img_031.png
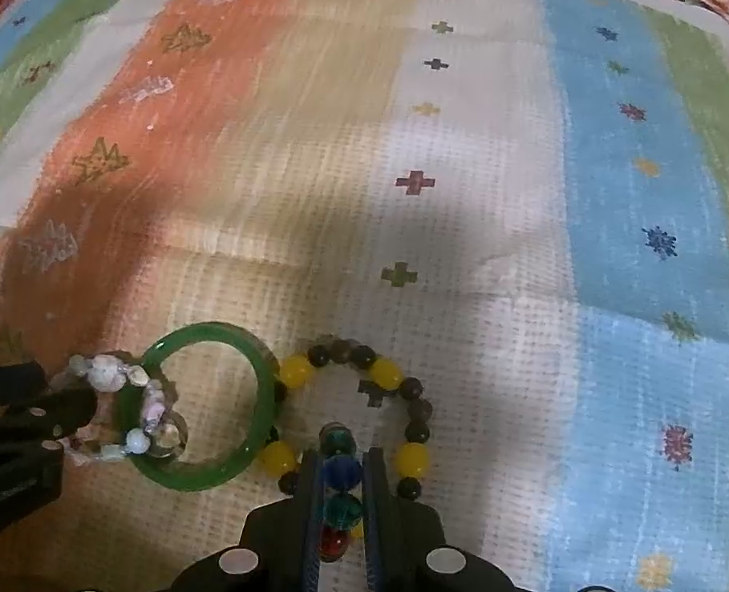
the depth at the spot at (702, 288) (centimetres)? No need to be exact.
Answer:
22
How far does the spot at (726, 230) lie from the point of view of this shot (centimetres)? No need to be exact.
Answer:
25
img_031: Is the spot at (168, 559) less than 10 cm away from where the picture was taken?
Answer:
nope
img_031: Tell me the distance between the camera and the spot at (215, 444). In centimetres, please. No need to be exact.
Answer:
19
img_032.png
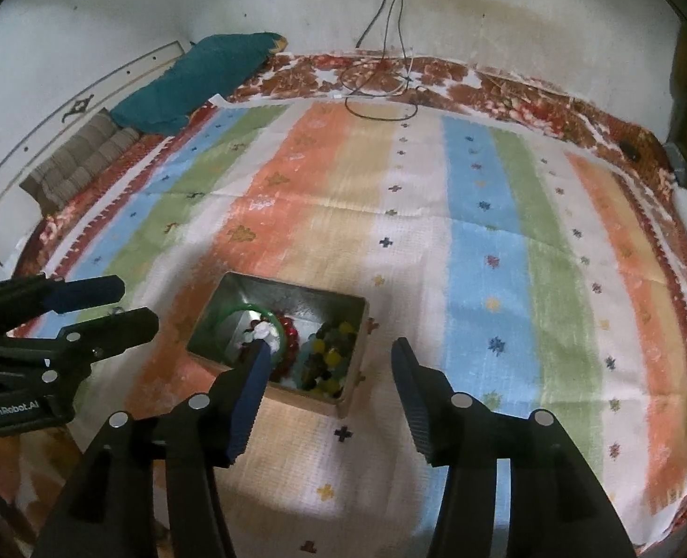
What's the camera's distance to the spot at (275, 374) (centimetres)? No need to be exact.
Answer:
26
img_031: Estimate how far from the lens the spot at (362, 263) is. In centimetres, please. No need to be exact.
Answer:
23
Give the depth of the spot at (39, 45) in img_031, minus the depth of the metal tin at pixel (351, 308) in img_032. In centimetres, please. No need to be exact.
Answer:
10
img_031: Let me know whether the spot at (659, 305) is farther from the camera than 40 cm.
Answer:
nope
